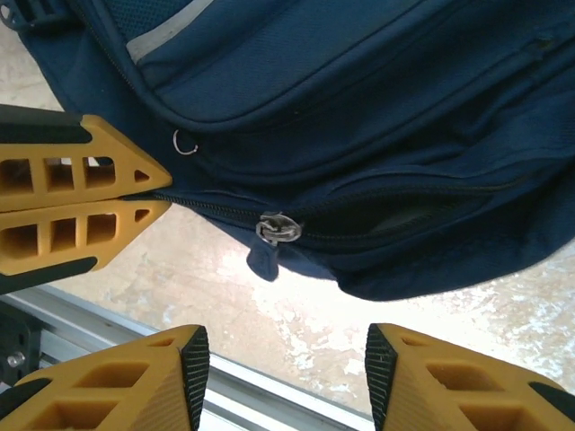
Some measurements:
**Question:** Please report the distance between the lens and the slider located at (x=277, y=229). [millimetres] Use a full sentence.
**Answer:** The camera sees the slider located at (x=277, y=229) at a depth of 118 millimetres.

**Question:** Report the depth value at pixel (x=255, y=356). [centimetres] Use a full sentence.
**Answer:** Pixel (x=255, y=356) is at a depth of 23.2 centimetres.

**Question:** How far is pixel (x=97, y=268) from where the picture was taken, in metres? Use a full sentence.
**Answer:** Measured from the camera, pixel (x=97, y=268) is 0.127 metres away.

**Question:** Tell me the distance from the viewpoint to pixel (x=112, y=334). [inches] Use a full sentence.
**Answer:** The range from the camera to pixel (x=112, y=334) is 10.9 inches.

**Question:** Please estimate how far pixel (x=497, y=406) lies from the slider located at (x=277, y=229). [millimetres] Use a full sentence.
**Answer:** Pixel (x=497, y=406) and the slider located at (x=277, y=229) sit about 76 millimetres from each other.

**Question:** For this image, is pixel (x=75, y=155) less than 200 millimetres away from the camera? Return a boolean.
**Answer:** True

